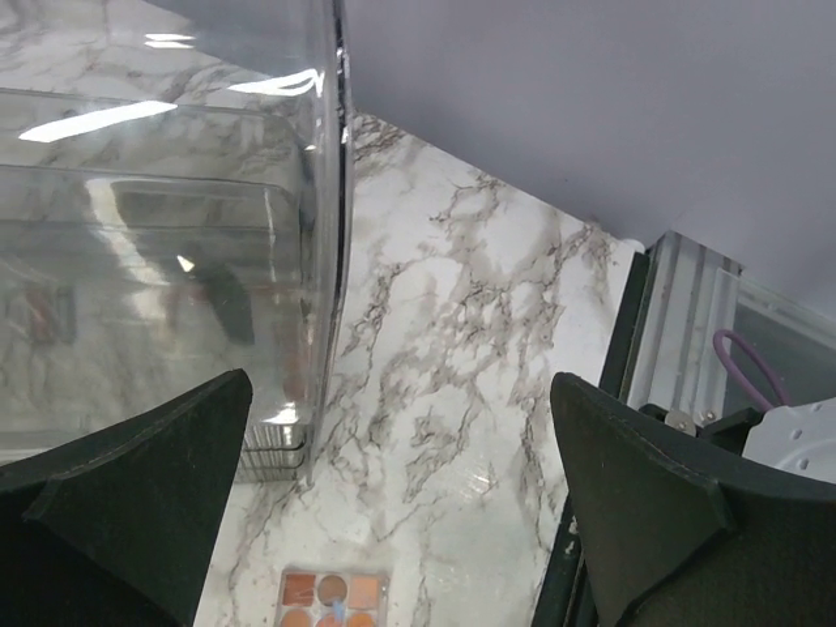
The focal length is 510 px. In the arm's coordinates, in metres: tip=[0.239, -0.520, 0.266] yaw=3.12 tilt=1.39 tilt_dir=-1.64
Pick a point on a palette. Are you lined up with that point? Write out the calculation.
Palette: pixel (333, 600)
Spot straight below the gripper: (336, 513)
Offset right in the picture ~ 0.002 m
Offset up in the picture ~ -0.054 m
Picture right, in the arm's axes = (cos(yaw), sin(yaw)) = (cos(3.12), sin(3.12)) = (-1.000, 0.022)
Picture up, in the arm's axes = (-sin(yaw), cos(yaw)) = (-0.022, -1.000)
Move = offset right * picture right + offset up * picture up = 0.002 * (-1.000, 0.022) + (-0.054) * (-0.022, -1.000) = (-0.001, 0.054) m
Target = tip + move = (0.239, -0.520) + (-0.001, 0.054) = (0.238, -0.466) m
Distance to move = sqrt((-0.001)**2 + 0.054**2) = 0.054 m
Lined up (within 0.02 m)? 0.054 >= 0.02, so no
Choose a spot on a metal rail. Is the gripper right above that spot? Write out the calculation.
Metal rail: pixel (679, 325)
Spot straight below the gripper: (336, 513)
Offset right in the picture ~ 0.321 m
Offset up in the picture ~ 0.183 m
Picture right, in the arm's axes = (cos(yaw), sin(yaw)) = (cos(3.12), sin(3.12)) = (-1.000, 0.022)
Picture up, in the arm's axes = (-sin(yaw), cos(yaw)) = (-0.022, -1.000)
Move = offset right * picture right + offset up * picture up = 0.321 * (-1.000, 0.022) + 0.183 * (-0.022, -1.000) = (-0.325, -0.176) m
Target = tip + move = (0.239, -0.520) + (-0.325, -0.176) = (-0.086, -0.696) m
Distance to move = sqrt((-0.325)**2 + (-0.176)**2) = 0.370 m
Lined up (within 0.02 m)? 0.370 >= 0.02, so no
